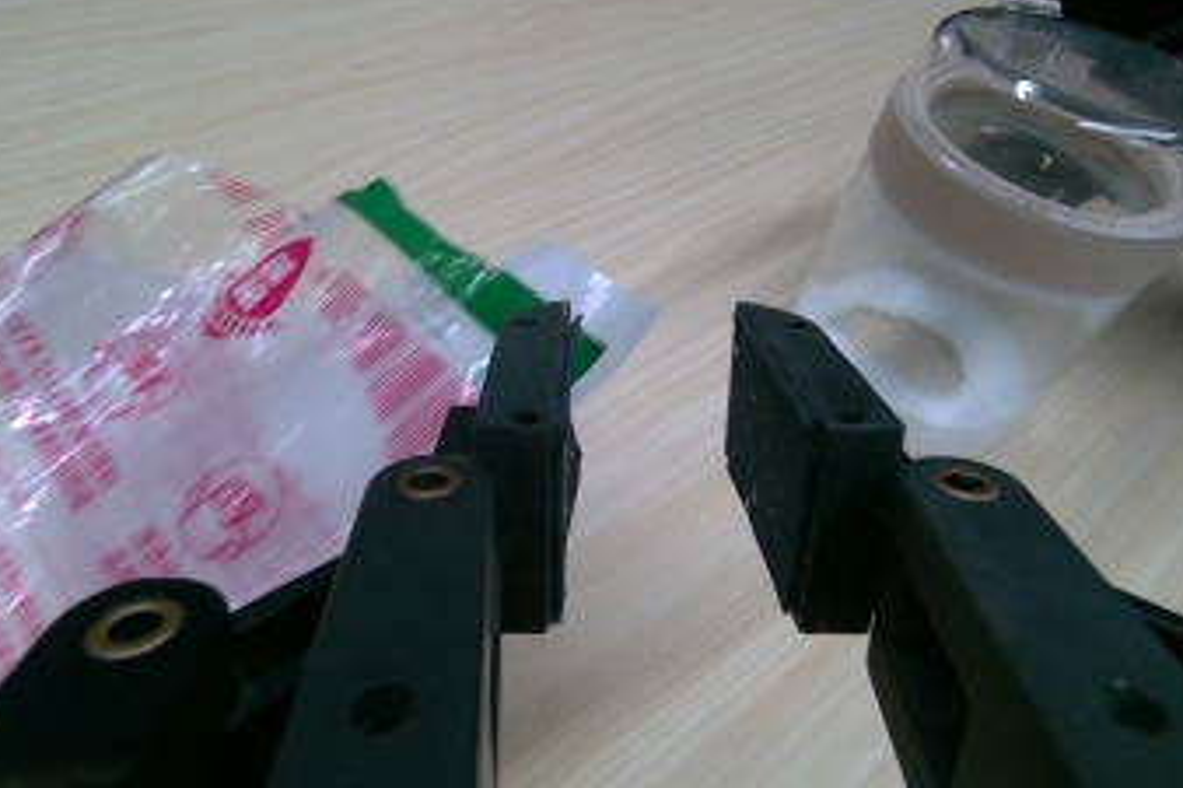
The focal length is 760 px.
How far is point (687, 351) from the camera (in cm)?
25.2
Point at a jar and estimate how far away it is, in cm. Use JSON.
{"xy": [1016, 246], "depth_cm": 17.6}
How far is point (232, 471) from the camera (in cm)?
14.4
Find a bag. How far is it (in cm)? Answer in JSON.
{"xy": [124, 422], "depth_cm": 15.3}
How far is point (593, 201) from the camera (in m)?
0.296
